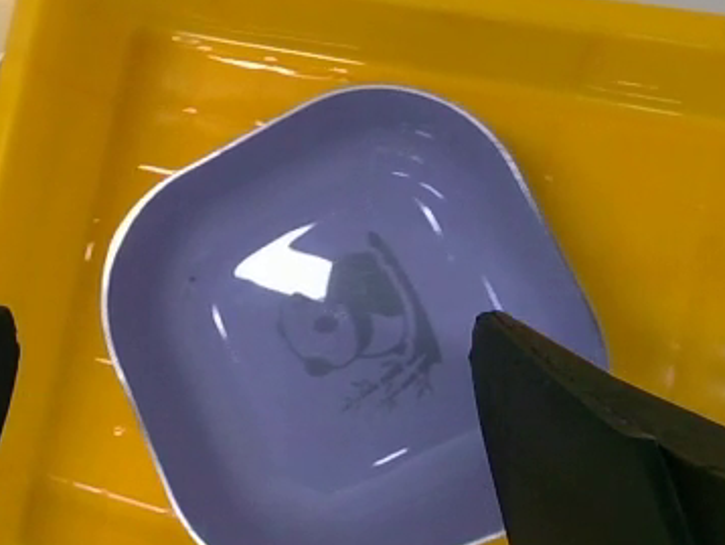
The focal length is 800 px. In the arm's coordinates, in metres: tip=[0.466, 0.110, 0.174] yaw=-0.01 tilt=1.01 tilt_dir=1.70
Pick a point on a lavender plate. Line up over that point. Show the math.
Lavender plate: at (300, 282)
Spot straight below the gripper: (342, 327)
Error right in the image ~ -0.015 m
Error up in the image ~ 0.017 m
Image right, in the arm's axes = (cos(yaw), sin(yaw)) = (cos(-0.01), sin(-0.01)) = (1.000, -0.010)
Image up, in the arm's axes = (-sin(yaw), cos(yaw)) = (0.010, 1.000)
Move = error right * image right + error up * image up = -0.015 * (1.000, -0.010) + 0.017 * (0.010, 1.000) = (-0.015, 0.017) m
Target = tip + move = (0.466, 0.110) + (-0.015, 0.017) = (0.451, 0.127) m
Length of the move = sqrt((-0.015)**2 + 0.017**2) = 0.023 m
Lined up before the move (within 0.02 m)? 0.023 >= 0.02, so no
